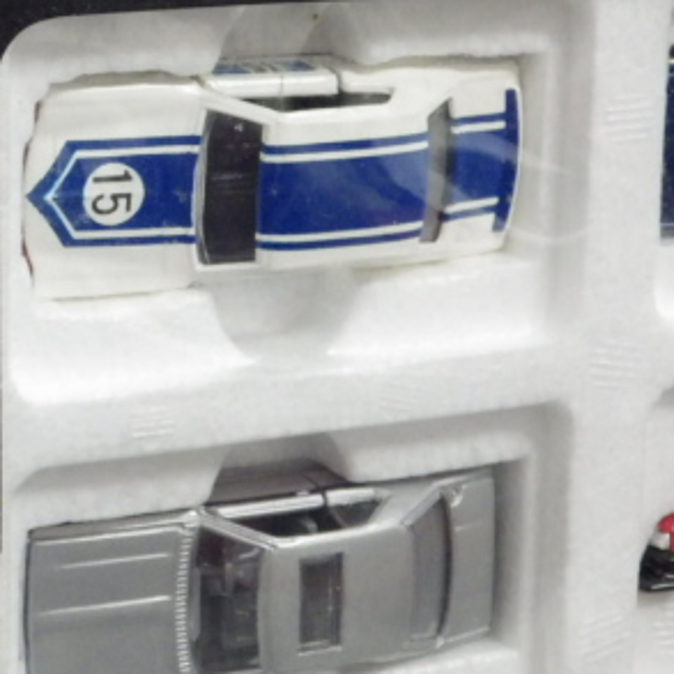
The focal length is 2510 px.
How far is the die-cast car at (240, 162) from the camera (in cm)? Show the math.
Edge pixels: (25, 196), (520, 141)
Physical size ~ 6.4 cm
Size in pixels = sqrt((520 - 25)**2 + (196 - 141)**2) = 498 px
Depth = focal length * physical size / size in pixels = 2510 * 6.4 / 498 = 32.3 cm
